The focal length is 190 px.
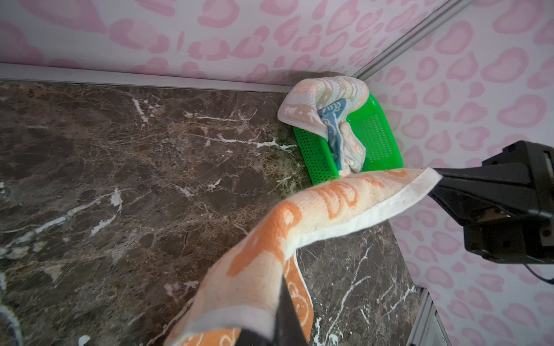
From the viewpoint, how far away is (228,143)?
37.2 centimetres

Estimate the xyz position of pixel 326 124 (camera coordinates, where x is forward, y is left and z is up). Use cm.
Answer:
(39.0, -11.4, 9.1)

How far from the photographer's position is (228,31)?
1.069 feet

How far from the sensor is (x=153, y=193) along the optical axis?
0.276 m

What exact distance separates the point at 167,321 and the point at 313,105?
40.1 cm

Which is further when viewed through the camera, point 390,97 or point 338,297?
point 390,97

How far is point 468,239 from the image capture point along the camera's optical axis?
0.206m

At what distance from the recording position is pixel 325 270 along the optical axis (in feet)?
1.393

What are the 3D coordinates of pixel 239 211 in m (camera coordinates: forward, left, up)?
(0.345, 0.053, -0.065)

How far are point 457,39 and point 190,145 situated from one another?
2.325 feet

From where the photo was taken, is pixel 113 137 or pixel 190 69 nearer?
pixel 113 137

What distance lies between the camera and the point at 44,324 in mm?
190

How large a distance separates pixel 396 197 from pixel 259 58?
0.376 meters

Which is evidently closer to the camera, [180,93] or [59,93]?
[59,93]

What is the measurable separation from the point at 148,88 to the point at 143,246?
0.747ft

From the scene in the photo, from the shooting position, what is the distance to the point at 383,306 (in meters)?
0.505

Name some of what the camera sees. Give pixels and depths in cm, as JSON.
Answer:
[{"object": "blue towel", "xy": [333, 120], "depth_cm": 40.5}, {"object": "chevron towel", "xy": [324, 95], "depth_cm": 45.5}, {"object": "green basket", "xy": [375, 140], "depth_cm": 63.8}]

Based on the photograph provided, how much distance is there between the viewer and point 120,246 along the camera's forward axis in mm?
240
